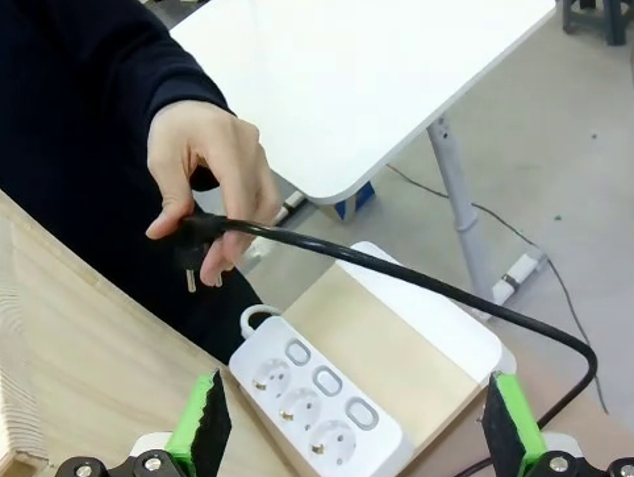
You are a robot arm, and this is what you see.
which one is more distant the white table located at (363, 56) or the white power strip located at (315, 397) Answer: the white table
which one is more distant the surface at (474, 49) or the surface at (633, 369) Answer: the surface at (633, 369)
which one is more distant the surface at (84, 301) or the surface at (297, 177) Answer: the surface at (297, 177)
which one is more distant the surface at (539, 32) or the surface at (591, 95) Answer: the surface at (539, 32)
Let me know the depth of the surface at (309, 107). Answer in millimetres. No need to be exact. Answer: 845 mm
Please estimate how far the white table located at (363, 56) lies from the surface at (633, 369). Answer in millimetres. No need to be exact. Answer: 1104 mm
